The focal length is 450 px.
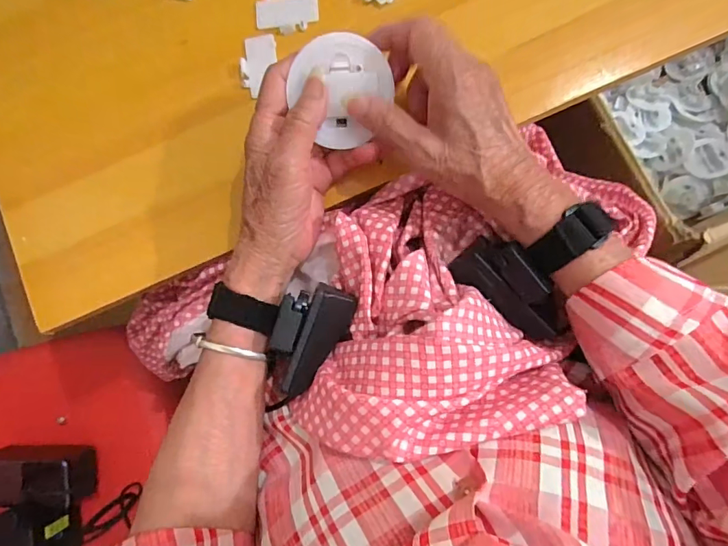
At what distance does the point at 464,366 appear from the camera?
23.9 centimetres

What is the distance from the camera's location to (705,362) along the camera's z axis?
0.757 ft

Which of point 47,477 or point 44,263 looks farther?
point 47,477

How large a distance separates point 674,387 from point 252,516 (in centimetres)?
24.4

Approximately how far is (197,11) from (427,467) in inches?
14.31

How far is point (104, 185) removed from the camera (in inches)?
13.40

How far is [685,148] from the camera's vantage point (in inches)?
28.10

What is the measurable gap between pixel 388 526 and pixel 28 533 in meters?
0.46

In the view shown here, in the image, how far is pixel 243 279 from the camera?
0.28 m

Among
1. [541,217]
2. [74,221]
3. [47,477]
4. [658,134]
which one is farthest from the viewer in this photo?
[658,134]

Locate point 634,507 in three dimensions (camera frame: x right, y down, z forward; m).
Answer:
(0.129, 0.113, 0.224)

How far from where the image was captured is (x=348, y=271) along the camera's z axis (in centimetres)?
29.6

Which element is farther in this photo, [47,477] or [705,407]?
[47,477]

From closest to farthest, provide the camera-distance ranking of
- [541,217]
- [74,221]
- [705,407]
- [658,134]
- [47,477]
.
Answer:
[705,407] → [541,217] → [74,221] → [47,477] → [658,134]

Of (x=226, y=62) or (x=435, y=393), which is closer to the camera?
(x=435, y=393)

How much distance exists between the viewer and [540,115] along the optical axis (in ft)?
1.09

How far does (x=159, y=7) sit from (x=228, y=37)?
63 mm

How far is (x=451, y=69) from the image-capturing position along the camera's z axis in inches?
9.93

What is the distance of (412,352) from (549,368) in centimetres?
8.8

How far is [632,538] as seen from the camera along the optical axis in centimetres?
21.4

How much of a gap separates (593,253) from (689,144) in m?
0.62

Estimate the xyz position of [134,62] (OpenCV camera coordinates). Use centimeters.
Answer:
(-18.2, -16.6, 35.1)

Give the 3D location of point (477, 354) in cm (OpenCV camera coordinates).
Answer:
(5.8, 4.3, 23.9)
